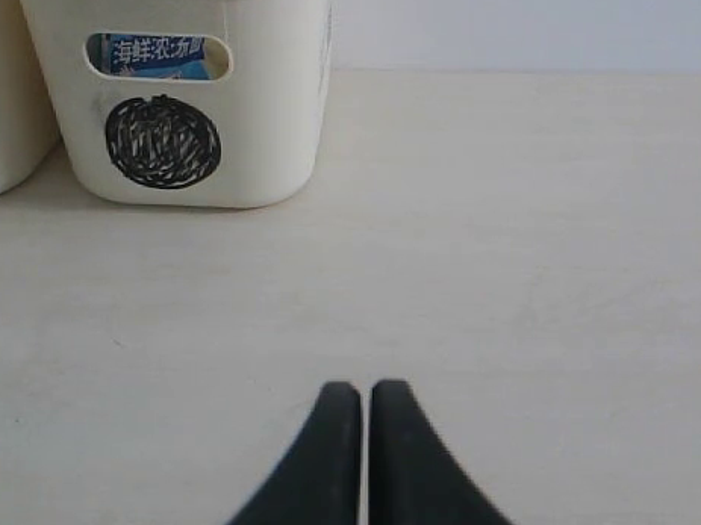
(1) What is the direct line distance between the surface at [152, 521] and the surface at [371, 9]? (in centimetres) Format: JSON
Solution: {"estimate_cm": 46.6}
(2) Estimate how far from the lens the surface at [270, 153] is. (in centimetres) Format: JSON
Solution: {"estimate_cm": 45.7}
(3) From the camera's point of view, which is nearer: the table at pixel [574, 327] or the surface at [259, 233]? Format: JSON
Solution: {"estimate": "table at pixel [574, 327]"}
